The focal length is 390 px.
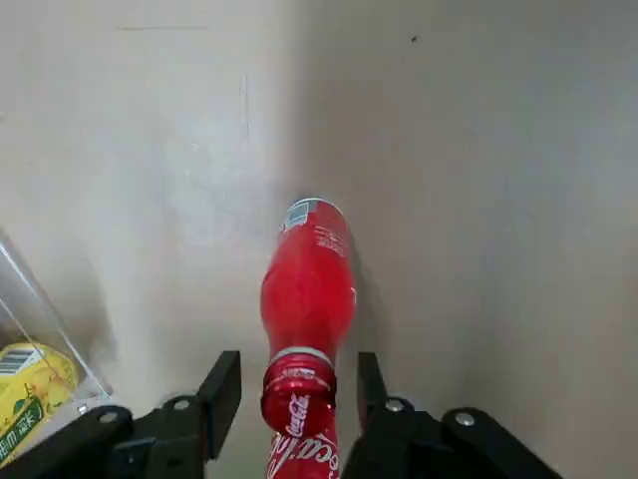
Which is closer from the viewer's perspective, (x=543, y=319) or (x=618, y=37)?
(x=618, y=37)

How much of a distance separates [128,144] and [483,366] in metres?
0.359

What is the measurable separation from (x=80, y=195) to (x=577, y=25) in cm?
37.4

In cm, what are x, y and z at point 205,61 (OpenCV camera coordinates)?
(-7.8, -12.5, 26.2)

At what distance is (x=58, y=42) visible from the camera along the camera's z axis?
0.851 feet

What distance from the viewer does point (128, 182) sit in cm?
29.8

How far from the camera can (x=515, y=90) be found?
0.866 feet

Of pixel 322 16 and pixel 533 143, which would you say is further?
pixel 533 143

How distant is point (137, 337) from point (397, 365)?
0.800 ft

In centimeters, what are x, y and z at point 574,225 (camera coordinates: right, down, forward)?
(20.0, -1.6, 30.2)

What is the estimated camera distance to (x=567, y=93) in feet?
0.866

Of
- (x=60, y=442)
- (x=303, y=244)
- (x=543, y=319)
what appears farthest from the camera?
(x=543, y=319)

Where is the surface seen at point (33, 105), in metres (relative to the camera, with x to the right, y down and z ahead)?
(-0.207, -0.101, 0.276)

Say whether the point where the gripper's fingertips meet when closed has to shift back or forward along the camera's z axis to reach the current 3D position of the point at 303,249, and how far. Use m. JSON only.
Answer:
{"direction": "forward", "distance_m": 0.058}

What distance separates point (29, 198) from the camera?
0.305 meters

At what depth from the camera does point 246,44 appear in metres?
0.257

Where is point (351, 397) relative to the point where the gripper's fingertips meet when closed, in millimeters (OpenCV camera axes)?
(38, 99, 223)

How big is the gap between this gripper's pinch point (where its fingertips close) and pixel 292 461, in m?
0.143

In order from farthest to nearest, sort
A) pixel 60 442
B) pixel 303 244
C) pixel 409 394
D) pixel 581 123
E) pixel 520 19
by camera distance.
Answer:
1. pixel 409 394
2. pixel 581 123
3. pixel 520 19
4. pixel 303 244
5. pixel 60 442

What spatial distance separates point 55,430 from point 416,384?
1.198 ft

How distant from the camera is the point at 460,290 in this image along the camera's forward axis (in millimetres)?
328

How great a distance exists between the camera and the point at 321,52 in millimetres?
258

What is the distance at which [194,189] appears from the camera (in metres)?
0.298

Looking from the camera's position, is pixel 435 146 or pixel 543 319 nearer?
pixel 435 146

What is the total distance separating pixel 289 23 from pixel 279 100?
48 millimetres

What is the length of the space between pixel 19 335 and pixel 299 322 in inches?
13.25

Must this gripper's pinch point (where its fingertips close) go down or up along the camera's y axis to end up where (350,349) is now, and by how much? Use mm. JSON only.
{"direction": "down", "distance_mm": 45}
